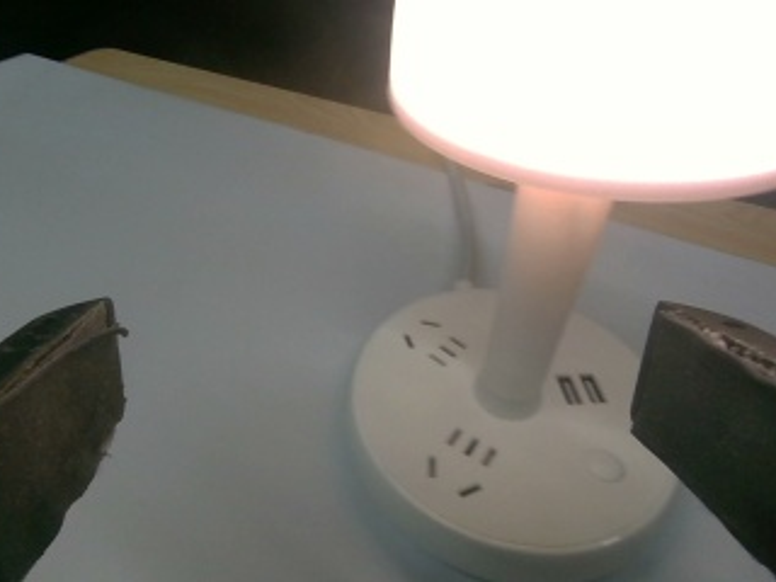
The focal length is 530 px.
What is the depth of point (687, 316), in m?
0.079
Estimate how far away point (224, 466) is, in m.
0.210
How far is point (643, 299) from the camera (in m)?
0.262
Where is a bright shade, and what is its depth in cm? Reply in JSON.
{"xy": [622, 83], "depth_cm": 9.3}
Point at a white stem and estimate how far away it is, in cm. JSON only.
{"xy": [534, 301], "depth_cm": 15.0}
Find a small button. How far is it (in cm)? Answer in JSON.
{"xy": [607, 464], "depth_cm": 17.1}
